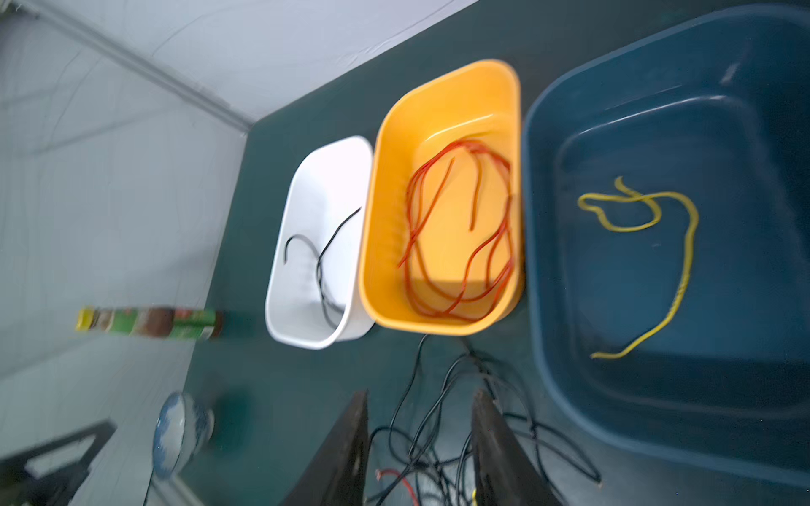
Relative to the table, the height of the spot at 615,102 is 0.023 m.
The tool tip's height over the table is 0.191 m.
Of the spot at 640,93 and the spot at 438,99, the spot at 438,99 is higher.
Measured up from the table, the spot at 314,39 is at 0.069 m.
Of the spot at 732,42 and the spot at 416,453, the spot at 732,42 is higher.
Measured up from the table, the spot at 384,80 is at 0.000 m.
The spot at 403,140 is 0.033 m above the table.
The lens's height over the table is 0.278 m.
